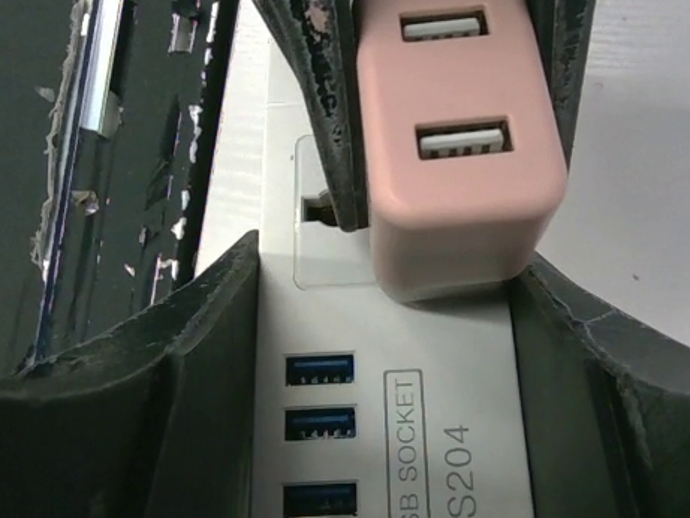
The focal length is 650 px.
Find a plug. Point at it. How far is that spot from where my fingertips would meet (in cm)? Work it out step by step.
Where the fingertips would meet: pixel (386, 244), depth ≈ 15.0 cm
Plug: pixel (464, 154), depth ≈ 8.7 cm
Forward = object depth − fingertip depth = 8.7 − 15.0 = -6.3 cm
Right of the fingertips ≈ 1.1 cm
Down from the fingertips ≈ -1.9 cm
Total distance = √(forward² + right² + down²) = √((-6.3)² + 1.1² + (-1.9)²) = 6.7 cm
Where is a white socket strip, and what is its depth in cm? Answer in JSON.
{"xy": [421, 467], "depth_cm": 11.3}
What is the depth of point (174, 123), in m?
0.28
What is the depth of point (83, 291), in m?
0.28
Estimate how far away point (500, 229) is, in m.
0.08
